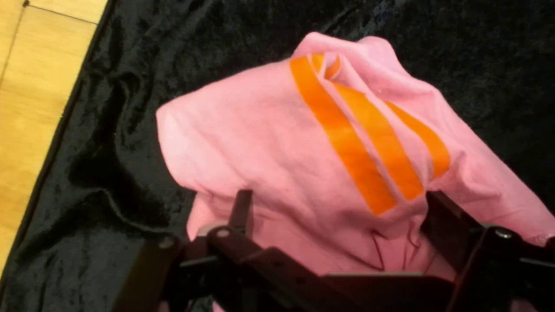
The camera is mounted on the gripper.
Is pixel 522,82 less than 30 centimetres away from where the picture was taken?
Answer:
Yep.
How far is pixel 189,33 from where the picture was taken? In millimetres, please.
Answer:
210
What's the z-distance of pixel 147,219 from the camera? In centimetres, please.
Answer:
20.4
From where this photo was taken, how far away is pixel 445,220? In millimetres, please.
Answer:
140
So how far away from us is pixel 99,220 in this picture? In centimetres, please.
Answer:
20.8
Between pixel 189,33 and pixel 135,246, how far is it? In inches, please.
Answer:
5.6
